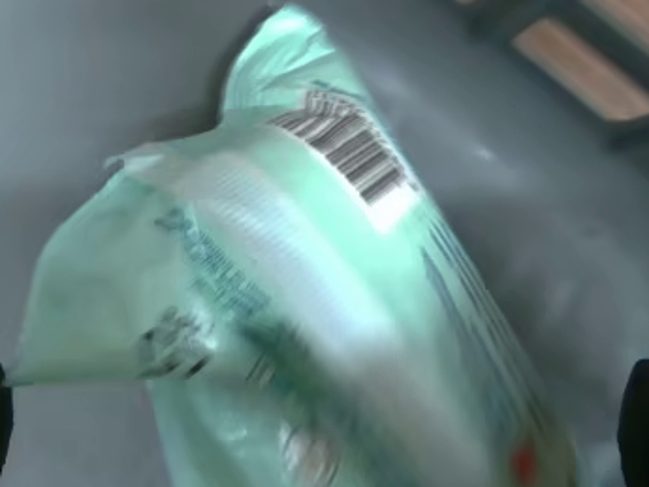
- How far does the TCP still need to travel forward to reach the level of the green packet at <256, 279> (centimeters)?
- approximately 2.8 centimeters
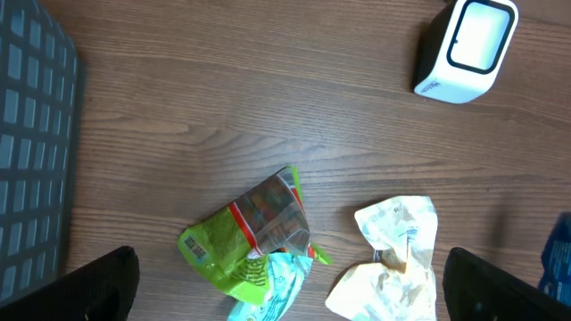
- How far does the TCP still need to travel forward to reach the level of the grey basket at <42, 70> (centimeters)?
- approximately 21.2 centimeters
